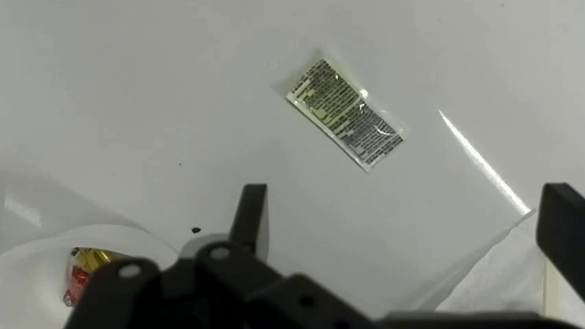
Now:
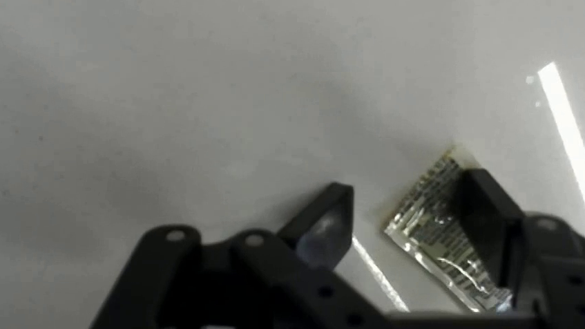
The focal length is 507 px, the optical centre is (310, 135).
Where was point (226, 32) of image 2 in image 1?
[196, 10]
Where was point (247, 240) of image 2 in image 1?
on the gripper
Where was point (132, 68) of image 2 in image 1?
[160, 31]
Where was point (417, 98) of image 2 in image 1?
[301, 29]
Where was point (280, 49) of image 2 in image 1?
[222, 14]
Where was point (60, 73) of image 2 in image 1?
[133, 37]
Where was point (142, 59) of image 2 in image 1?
[163, 27]
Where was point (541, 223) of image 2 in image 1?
on the gripper
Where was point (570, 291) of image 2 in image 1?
on the gripper
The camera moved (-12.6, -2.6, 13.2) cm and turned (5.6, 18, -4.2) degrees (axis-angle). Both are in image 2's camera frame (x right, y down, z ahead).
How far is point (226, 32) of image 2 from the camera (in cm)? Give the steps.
In image 1: (196, 10)
Lens distortion: small
Corrected for the turn = (196, 10) rotated by (-5.6, -18, 4.2) degrees = (23, 34)
Shift in x = 23 − 226 = -203 px
Pixels from centre = 23 − 310 = -287 px
Depth = (focal length × move right − pixels from centre × move ahead) / shift = (507 × (-12.6) − (-287) × 13.2) / (-203) = (-6388.2 − (-3788.4)) / (-203) = -2599.8 / (-203) = 12.8 cm
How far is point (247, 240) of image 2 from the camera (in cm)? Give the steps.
In image 1: it moves with the camera, so can't triangulate
Estimated depth ≈ 11.8 cm
